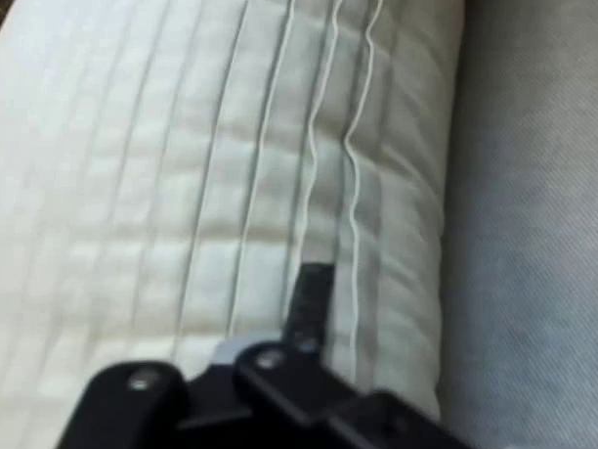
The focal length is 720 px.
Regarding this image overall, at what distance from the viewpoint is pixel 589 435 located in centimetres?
20.2

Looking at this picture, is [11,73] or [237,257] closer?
[237,257]

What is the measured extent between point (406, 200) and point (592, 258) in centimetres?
6.2

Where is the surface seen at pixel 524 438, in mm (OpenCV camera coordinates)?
(70, 67, 216)

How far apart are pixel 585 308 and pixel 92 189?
6.06 inches

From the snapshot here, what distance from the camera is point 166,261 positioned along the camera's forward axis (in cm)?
19.8

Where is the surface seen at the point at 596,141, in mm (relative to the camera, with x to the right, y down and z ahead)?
(100, -28, 231)

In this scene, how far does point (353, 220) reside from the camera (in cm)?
20.9

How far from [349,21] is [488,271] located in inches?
3.83

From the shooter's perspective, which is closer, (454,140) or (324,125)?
(324,125)

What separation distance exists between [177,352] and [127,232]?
0.041 meters

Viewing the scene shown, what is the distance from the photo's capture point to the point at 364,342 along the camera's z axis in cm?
19.5

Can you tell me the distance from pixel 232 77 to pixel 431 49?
0.261ft

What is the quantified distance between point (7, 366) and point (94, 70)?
93mm

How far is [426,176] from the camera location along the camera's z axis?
0.241 m

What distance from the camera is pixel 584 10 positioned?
9.87 inches

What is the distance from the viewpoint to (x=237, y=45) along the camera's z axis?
0.223 metres

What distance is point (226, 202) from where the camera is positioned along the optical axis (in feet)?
0.662

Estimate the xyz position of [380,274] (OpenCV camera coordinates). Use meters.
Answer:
(0.024, 0.015, 0.208)

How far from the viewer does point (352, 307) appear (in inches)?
7.80
